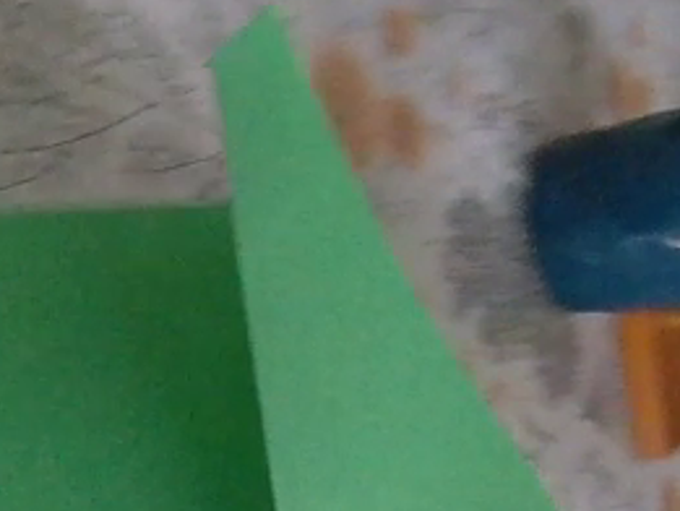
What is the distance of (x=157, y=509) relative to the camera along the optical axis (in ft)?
0.618

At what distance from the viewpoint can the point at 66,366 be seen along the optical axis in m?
0.198

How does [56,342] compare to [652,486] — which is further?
[652,486]

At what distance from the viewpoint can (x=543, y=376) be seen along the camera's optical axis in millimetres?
483

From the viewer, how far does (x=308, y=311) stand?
5.85 inches

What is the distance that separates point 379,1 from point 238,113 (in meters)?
0.272

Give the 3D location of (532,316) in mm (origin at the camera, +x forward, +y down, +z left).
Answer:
(479, 29, -86)

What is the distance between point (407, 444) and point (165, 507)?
55 millimetres

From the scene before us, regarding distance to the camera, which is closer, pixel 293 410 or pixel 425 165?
pixel 293 410

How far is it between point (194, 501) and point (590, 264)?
0.314m

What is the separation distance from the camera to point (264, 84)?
0.141m

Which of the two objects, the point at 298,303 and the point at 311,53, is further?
the point at 311,53

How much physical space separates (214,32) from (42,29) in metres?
0.068

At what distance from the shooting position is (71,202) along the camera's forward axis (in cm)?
25.7

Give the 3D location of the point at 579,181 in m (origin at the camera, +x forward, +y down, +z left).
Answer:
(0.469, -0.031, -0.103)

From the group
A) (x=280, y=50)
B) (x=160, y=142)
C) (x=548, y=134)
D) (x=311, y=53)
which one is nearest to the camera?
(x=280, y=50)

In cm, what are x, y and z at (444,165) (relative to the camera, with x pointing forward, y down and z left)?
(42.6, -3.5, -4.0)

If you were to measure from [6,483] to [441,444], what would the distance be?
0.284 ft

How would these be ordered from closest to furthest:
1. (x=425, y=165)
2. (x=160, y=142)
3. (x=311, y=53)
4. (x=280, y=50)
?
1. (x=280, y=50)
2. (x=160, y=142)
3. (x=311, y=53)
4. (x=425, y=165)

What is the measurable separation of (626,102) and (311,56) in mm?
310

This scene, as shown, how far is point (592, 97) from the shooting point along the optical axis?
569mm

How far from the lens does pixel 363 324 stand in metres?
0.154

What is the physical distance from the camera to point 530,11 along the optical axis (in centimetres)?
51.5
